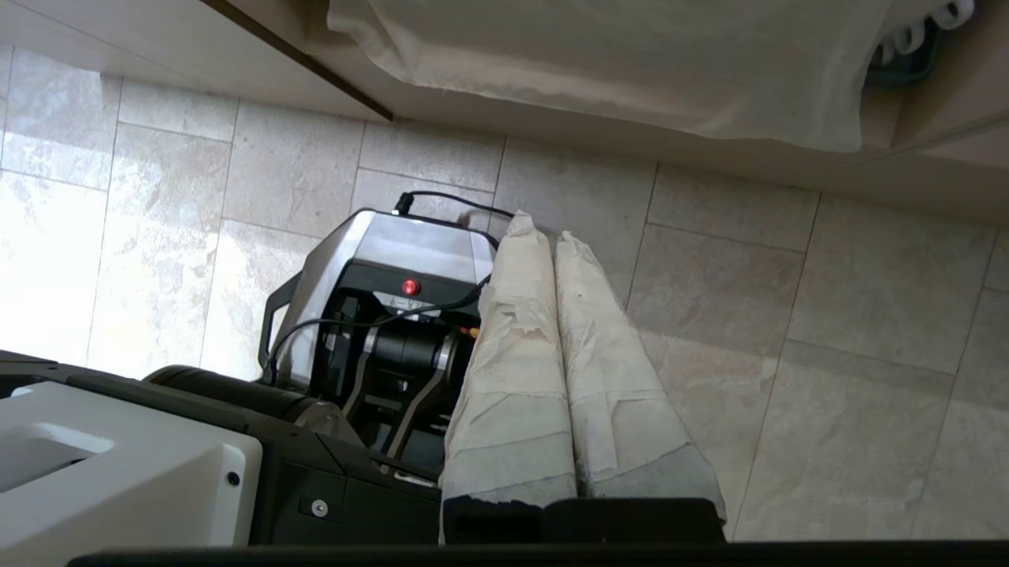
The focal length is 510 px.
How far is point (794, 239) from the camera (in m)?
1.045
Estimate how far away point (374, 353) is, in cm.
97.7
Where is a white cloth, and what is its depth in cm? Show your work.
Location: (709, 68)
Edges: (393, 75), (864, 75)
Size in the image = 864 - 393 = 471 px
True size: about 59.1 cm
Depth = focal length * true size / size in the image = 510 * 59.1 / 471 = 64.0 cm
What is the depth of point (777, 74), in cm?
58.8
